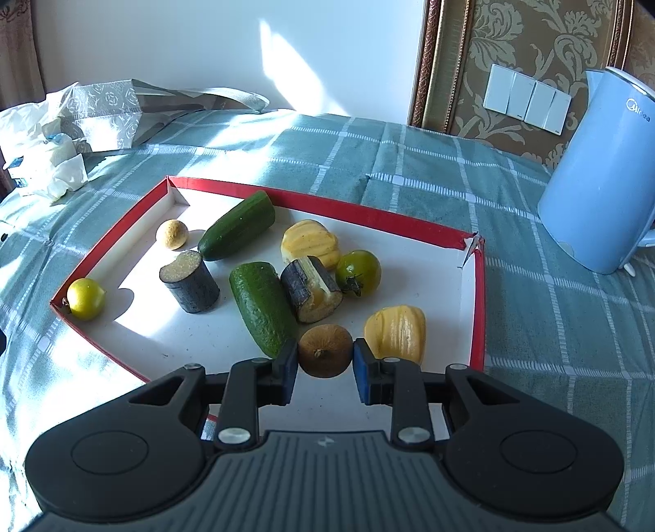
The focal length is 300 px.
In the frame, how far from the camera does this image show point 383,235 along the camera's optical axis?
26.1 cm

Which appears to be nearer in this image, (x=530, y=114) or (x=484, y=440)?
(x=484, y=440)

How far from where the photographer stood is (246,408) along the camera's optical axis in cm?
6.7

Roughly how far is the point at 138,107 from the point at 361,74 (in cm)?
42.4

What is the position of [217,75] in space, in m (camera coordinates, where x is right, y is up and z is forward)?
(-0.254, 0.469, 0.588)

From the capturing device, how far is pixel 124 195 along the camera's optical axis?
0.325 m

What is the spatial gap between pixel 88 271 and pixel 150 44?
707mm

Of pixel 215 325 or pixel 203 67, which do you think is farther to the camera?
pixel 203 67

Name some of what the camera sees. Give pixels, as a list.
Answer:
- pale blue electric kettle (602,175)

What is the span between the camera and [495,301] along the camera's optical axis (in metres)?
0.236

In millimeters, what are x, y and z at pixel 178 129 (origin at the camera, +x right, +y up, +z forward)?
(-252, 247, 444)

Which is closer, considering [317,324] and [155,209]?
[317,324]

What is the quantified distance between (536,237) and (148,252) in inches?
16.40

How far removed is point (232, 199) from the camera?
0.940 feet

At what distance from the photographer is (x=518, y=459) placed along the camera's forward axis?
0.042m

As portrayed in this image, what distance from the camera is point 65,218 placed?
0.298m

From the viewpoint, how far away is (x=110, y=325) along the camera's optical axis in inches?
8.05

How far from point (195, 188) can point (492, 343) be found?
1.030ft
